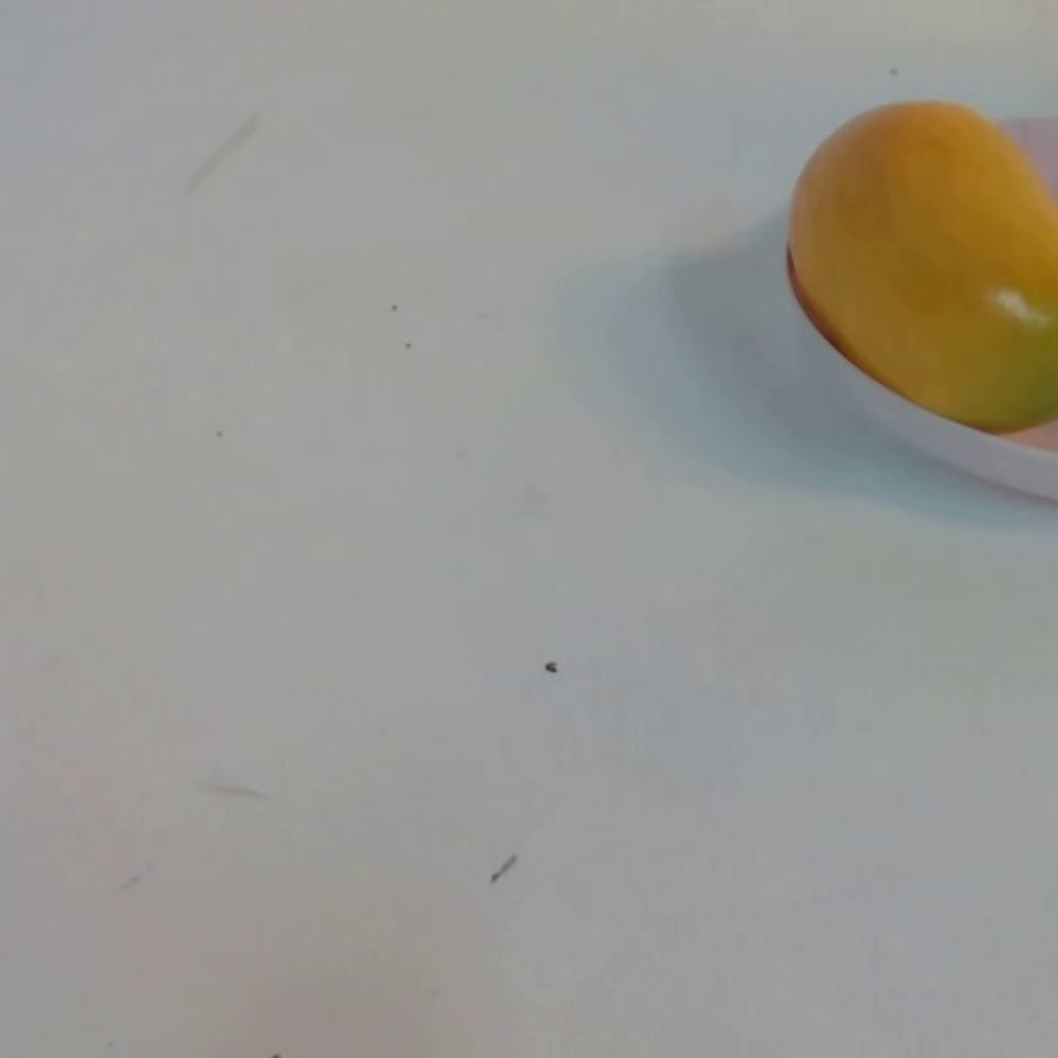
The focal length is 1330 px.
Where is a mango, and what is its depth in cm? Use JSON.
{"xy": [944, 270], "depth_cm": 29.9}
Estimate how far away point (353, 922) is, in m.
0.242
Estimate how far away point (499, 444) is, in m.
0.343
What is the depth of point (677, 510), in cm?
32.4
